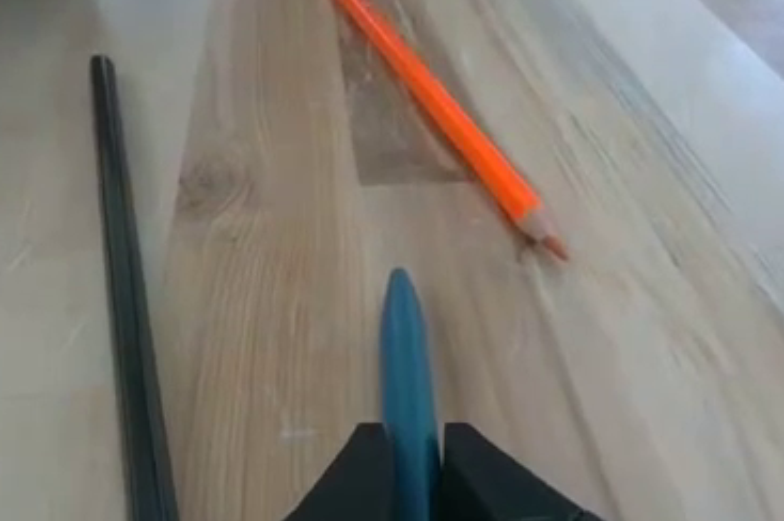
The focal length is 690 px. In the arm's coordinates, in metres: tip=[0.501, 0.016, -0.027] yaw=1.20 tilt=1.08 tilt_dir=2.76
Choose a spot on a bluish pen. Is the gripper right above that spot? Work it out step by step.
Bluish pen: at (404, 381)
Spot straight below the gripper: (414, 448)
Gap right in the image ≈ -0.002 m
Gap up in the image ≈ 0.011 m
Image right, in the arm's axes = (cos(yaw), sin(yaw)) = (cos(1.20), sin(1.20)) = (0.362, 0.932)
Image up, in the arm's axes = (-sin(yaw), cos(yaw)) = (-0.932, 0.362)
Move = gap right × image right + gap up × image up = -0.002 × (0.362, 0.932) + 0.011 × (-0.932, 0.362) = (-0.011, 0.002) m
New position = tip + move = (0.501, 0.016) + (-0.011, 0.002) = (0.490, 0.018) m
Distance to move = √((-0.011)² + 0.002²) = 0.011 m
Lined up (within 0.02 m)? 0.011 < 0.02, so yes
